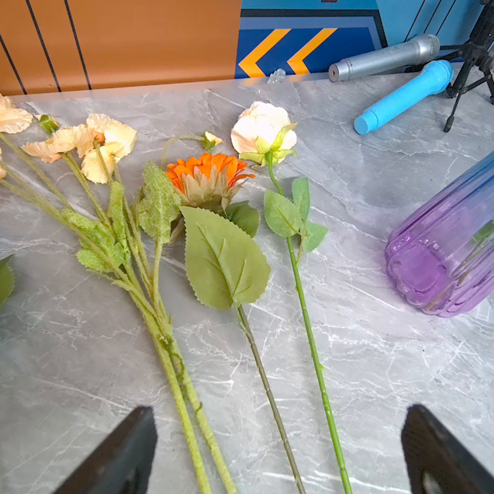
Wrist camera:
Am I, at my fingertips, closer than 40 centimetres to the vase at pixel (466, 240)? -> yes
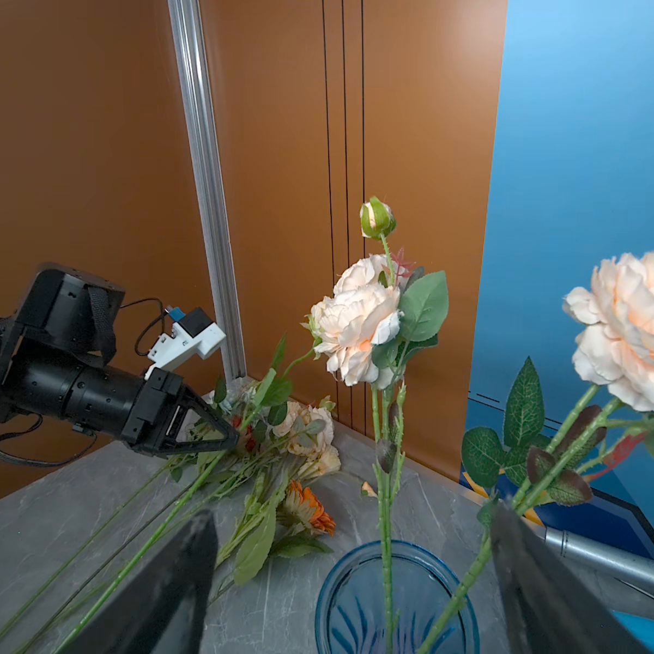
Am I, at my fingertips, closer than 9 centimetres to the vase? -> no
